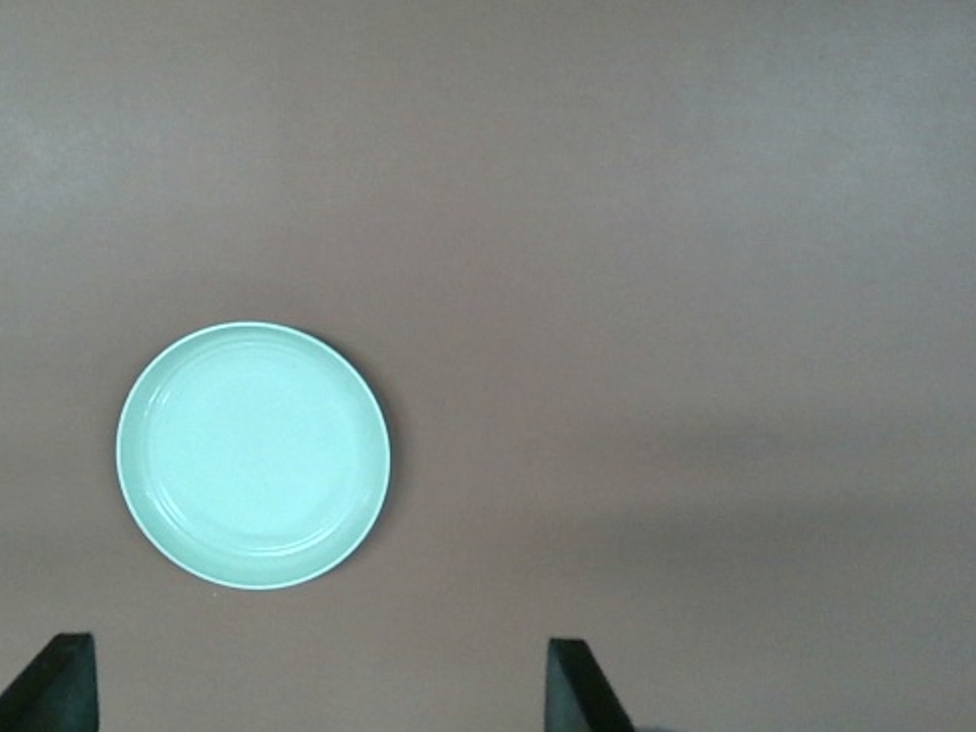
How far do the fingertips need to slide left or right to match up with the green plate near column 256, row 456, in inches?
left by 3.0 in
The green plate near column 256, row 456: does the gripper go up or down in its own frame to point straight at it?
down
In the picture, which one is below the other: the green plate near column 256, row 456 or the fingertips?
the fingertips
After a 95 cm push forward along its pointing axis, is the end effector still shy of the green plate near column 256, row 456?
nope
